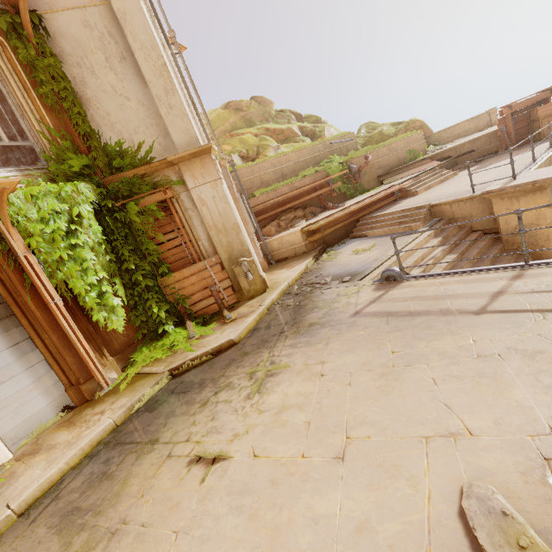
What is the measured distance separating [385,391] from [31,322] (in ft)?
22.2

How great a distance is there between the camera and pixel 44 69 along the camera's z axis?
21.1 ft

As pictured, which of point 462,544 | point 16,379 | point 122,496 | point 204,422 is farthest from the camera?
point 16,379

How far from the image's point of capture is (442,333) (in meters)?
3.99

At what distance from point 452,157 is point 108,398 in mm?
18090

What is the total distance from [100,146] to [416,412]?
8747 mm

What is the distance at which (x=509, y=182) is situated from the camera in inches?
303

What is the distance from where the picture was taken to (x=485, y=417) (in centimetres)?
264

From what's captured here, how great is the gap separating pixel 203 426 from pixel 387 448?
2624 millimetres

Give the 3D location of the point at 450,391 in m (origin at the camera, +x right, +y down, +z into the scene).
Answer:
(1.93, 1.28, 3.06)

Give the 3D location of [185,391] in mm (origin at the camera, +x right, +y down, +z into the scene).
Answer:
(-1723, 2180, 5227)

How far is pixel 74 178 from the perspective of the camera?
21.7 ft

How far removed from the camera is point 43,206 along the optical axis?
586 centimetres

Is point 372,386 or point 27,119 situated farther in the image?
point 27,119

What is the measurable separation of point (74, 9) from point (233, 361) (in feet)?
30.1

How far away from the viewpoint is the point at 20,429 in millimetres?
5297

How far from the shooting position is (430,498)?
222 cm

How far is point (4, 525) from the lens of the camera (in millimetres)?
3633

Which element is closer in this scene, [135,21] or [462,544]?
[462,544]

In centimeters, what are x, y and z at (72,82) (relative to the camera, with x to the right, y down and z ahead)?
(-504, -478, 682)

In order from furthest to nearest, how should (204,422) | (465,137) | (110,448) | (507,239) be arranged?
(465,137) → (507,239) → (110,448) → (204,422)

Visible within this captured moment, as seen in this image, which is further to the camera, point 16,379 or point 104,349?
point 104,349

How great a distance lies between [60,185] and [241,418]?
6.35 m
